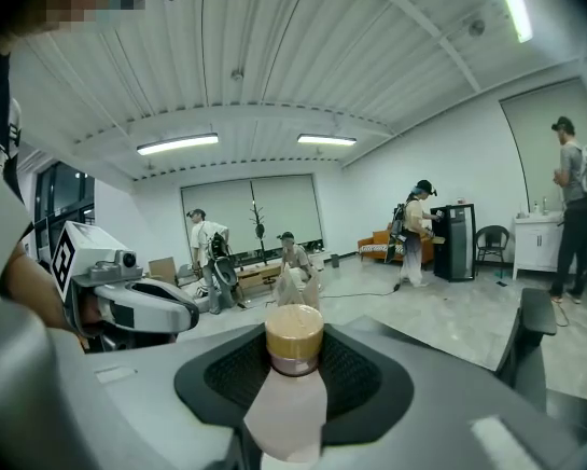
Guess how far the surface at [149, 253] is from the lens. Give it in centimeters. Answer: 308
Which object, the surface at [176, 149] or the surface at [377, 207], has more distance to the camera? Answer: surface at [377, 207]
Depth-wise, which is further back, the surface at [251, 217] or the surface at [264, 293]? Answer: surface at [251, 217]
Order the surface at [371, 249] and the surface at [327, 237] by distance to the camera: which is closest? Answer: surface at [371, 249]
